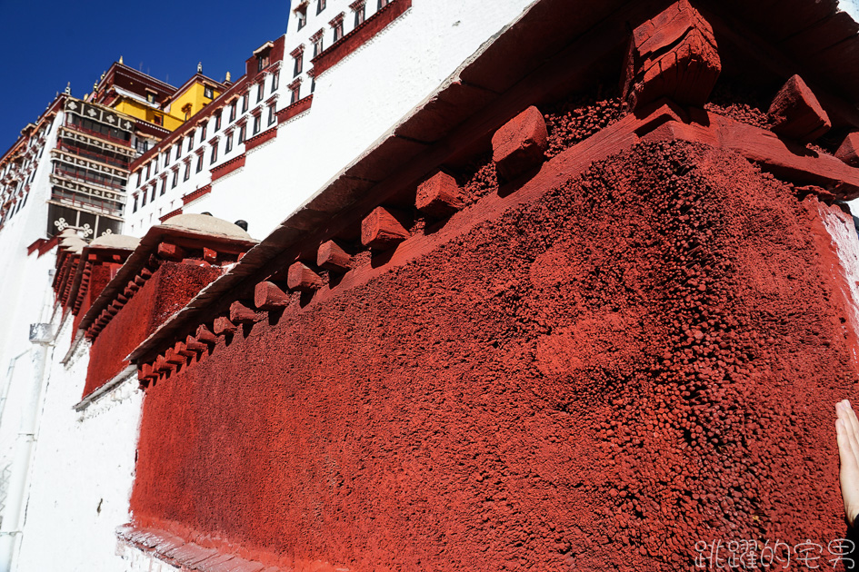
Q: How far away from the viewer does the spot at pixel (750,119) sit (mm)?
A: The spot at pixel (750,119) sits about 1115 millimetres away.
Q: Is the spot at pixel (536,16) out past 700 millimetres from the camera? Write 1 for yes and 0 for no.
A: 1
Q: Estimate the camera's range to the red brick-like block near (520,144). Answer in mm.
A: Estimated at 1139 millimetres.
Q: Could you estimate how far the spot at pixel (615,49) is from the camera (mm)?
A: That's 1105 millimetres.
